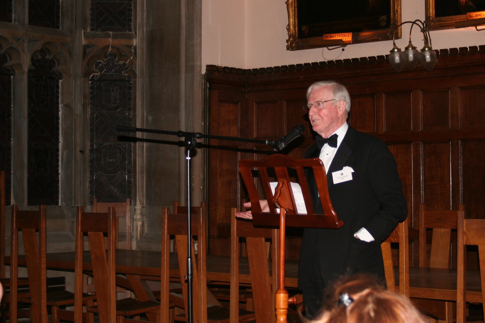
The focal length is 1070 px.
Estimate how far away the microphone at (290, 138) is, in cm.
453.1
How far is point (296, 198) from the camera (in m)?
4.17
